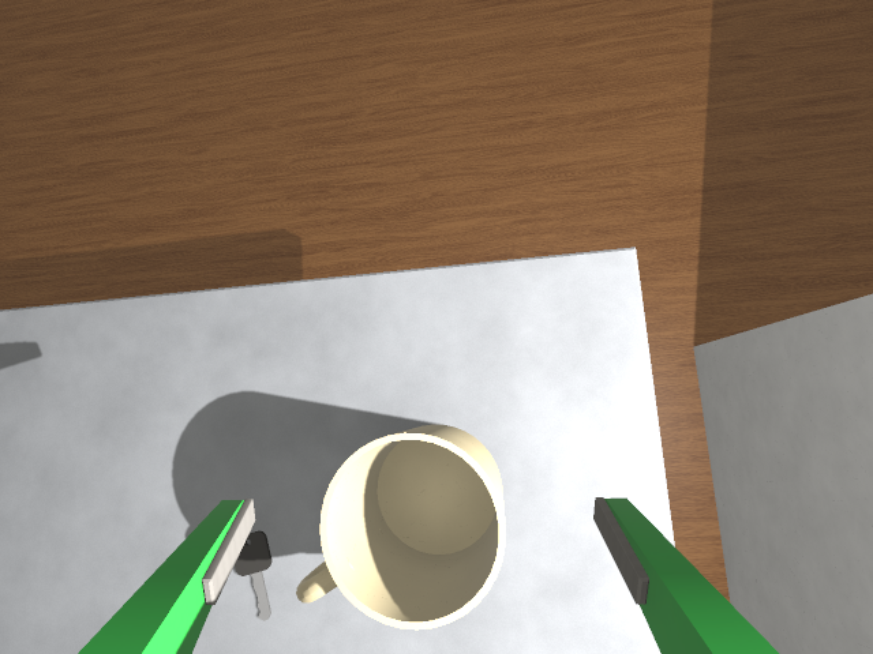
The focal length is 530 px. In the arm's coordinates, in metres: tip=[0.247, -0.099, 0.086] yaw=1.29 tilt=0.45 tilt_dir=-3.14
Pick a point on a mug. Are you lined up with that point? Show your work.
Mug: at (412, 529)
Going straight down, the gripper lands at: (462, 452)
Error right in the image ~ -0.038 m
Error up in the image ~ -0.056 m
Image right, in the arm's axes = (cos(yaw), sin(yaw)) = (cos(1.29), sin(1.29)) = (0.277, 0.961)
Image up, in the arm's axes = (-sin(yaw), cos(yaw)) = (-0.961, 0.277)
Move = error right * image right + error up * image up = -0.038 * (0.277, 0.961) + (-0.056) * (-0.961, 0.277) = (0.043, -0.052) m
Goal = tip + move = (0.247, -0.099) + (0.043, -0.052) = (0.290, -0.151) m
Distance to move = sqrt(0.043**2 + (-0.052)**2) = 0.067 m
Lined up (within 0.02 m)? 0.067 >= 0.02, so no
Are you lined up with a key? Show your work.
Key: at (254, 567)
Going straight down, the gripper lands at: (462, 452)
Error right in the image ~ -0.141 m
Error up in the image ~ -0.081 m
Image right, in the arm's axes = (cos(yaw), sin(yaw)) = (cos(1.29), sin(1.29)) = (0.277, 0.961)
Image up, in the arm's axes = (-sin(yaw), cos(yaw)) = (-0.961, 0.277)
Move = error right * image right + error up * image up = -0.141 * (0.277, 0.961) + (-0.081) * (-0.961, 0.277) = (0.039, -0.158) m
Goal = tip + move = (0.247, -0.099) + (0.039, -0.158) = (0.286, -0.257) m
Distance to move = sqrt(0.039**2 + (-0.158)**2) = 0.163 m
Lined up (within 0.02 m)? 0.163 >= 0.02, so no
